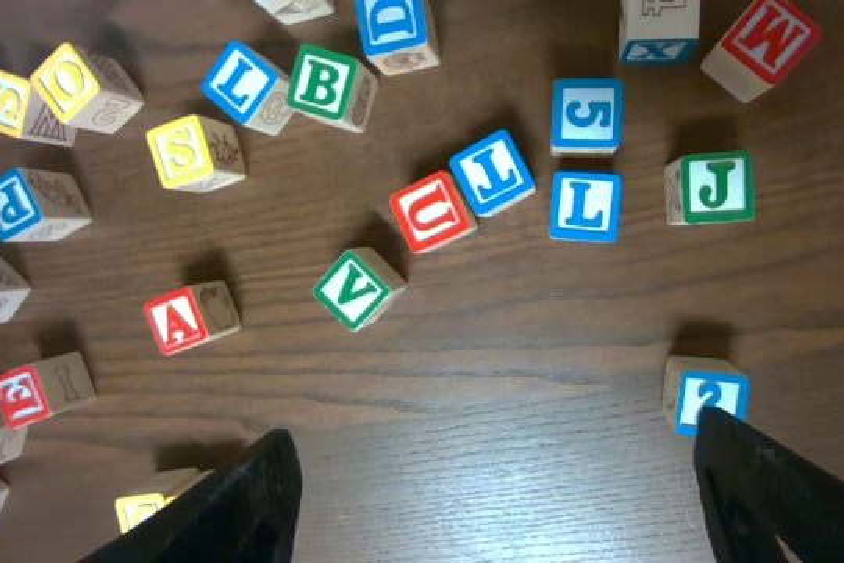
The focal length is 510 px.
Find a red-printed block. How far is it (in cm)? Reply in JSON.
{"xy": [430, 208], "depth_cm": 23.5}
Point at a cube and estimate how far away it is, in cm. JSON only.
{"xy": [194, 147], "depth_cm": 24.8}
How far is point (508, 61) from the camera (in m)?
0.25
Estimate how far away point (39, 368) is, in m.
0.27
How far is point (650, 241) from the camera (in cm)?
25.3
